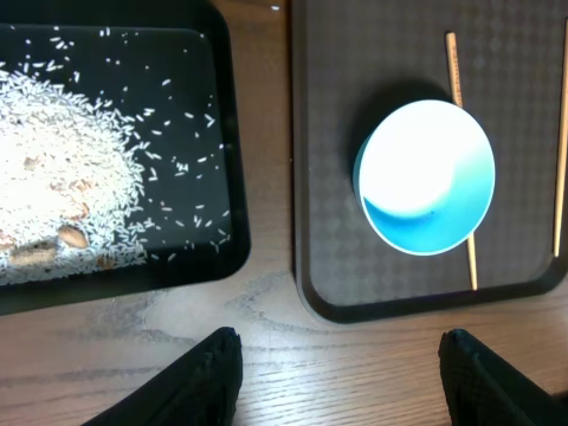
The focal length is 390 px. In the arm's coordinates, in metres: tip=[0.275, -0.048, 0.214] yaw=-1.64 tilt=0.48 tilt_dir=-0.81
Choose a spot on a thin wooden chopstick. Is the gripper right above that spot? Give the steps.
Thin wooden chopstick: at (453, 72)
Spot straight below the gripper: (250, 233)
Error right in the picture ≈ 0.183 m
Error up in the picture ≈ 0.135 m
Picture right, in the arm's axes = (cos(yaw), sin(yaw)) = (cos(-1.64), sin(-1.64)) = (-0.069, -0.998)
Picture up, in the arm's axes = (-sin(yaw), cos(yaw)) = (0.998, -0.069)
Move = error right × picture right + error up × picture up = 0.183 × (-0.069, -0.998) + 0.135 × (0.998, -0.069) = (0.122, -0.192) m
Goal = tip + move = (0.275, -0.048) + (0.122, -0.192) = (0.397, -0.240) m
Distance to move = √(0.122² + (-0.192)²) = 0.227 m
Lined up (within 0.02 m)? 0.227 ≥ 0.02, so no
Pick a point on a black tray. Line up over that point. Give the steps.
Black tray: at (369, 59)
Spot straight below the gripper: (250, 233)
Error right in the picture ≈ 0.102 m
Error up in the picture ≈ 0.138 m
Picture right, in the arm's axes = (cos(yaw), sin(yaw)) = (cos(-1.64), sin(-1.64)) = (-0.069, -0.998)
Picture up, in the arm's axes = (-sin(yaw), cos(yaw)) = (0.998, -0.069)
Move = error right × picture right + error up × picture up = 0.102 × (-0.069, -0.998) + 0.138 × (0.998, -0.069) = (0.131, -0.111) m
Goal = tip + move = (0.275, -0.048) + (0.131, -0.111) = (0.406, -0.159) m
Distance to move = √(0.131² + (-0.111)²) = 0.172 m
Lined up before moving (within 0.02 m)? 0.172 ≥ 0.02, so no
